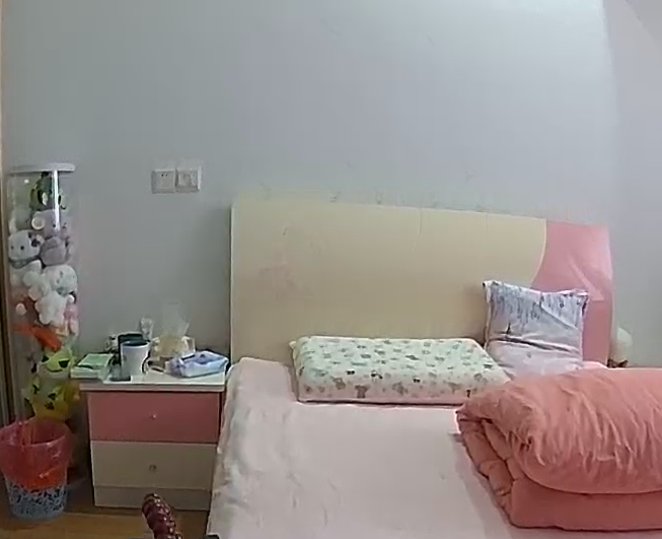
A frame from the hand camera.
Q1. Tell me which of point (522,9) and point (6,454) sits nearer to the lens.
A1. point (6,454)

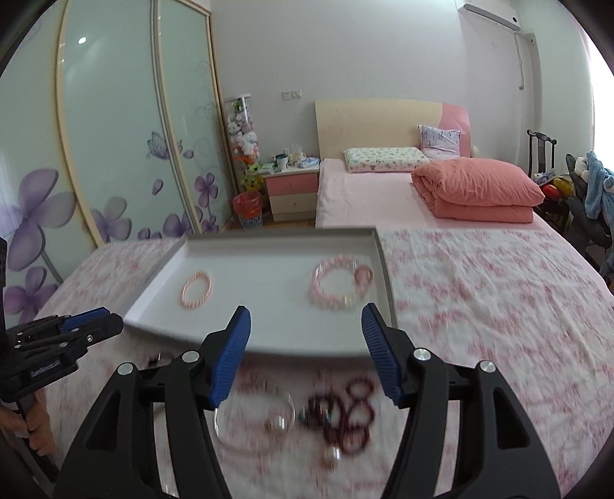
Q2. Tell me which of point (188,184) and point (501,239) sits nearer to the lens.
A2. point (501,239)

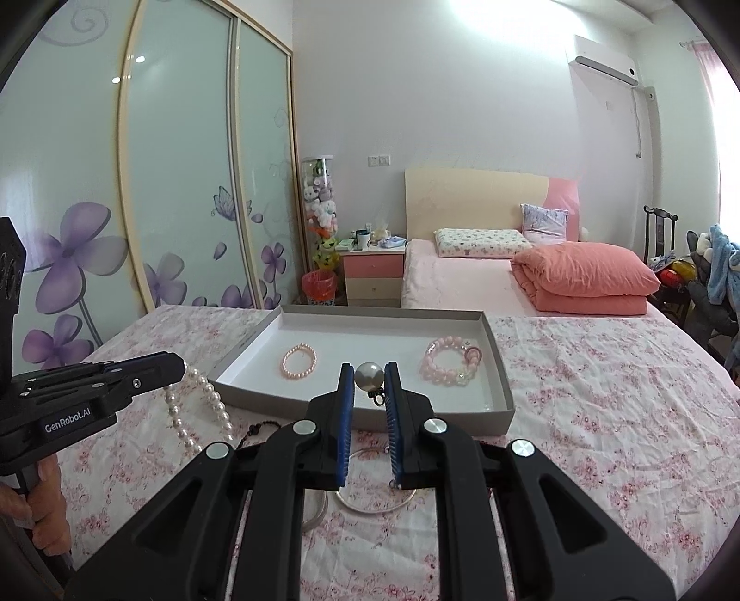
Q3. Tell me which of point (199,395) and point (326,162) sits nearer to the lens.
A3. point (199,395)

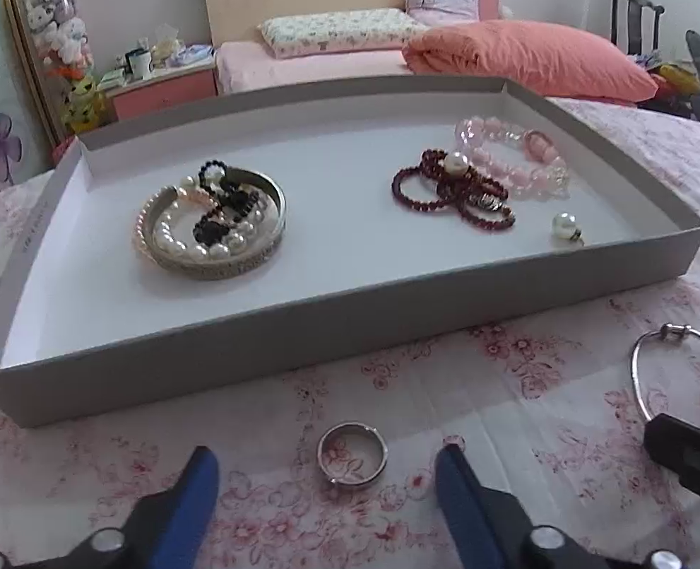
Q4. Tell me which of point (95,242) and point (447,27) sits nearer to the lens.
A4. point (95,242)

